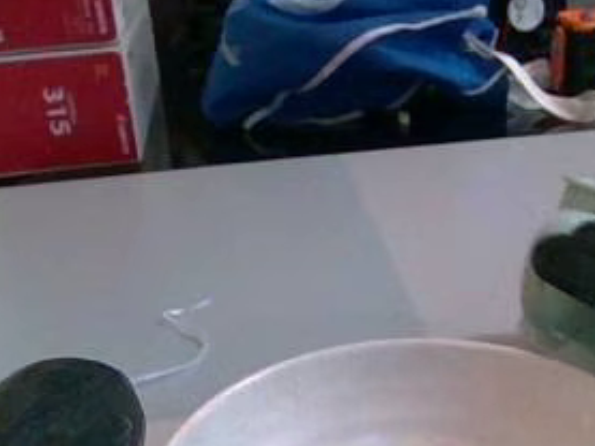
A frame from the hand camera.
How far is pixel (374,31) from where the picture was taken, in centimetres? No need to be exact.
83

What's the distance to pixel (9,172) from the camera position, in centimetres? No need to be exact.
79

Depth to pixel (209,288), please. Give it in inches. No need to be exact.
21

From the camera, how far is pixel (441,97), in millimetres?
868

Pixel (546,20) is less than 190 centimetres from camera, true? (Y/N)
Y.

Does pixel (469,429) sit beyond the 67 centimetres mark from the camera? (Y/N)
N.

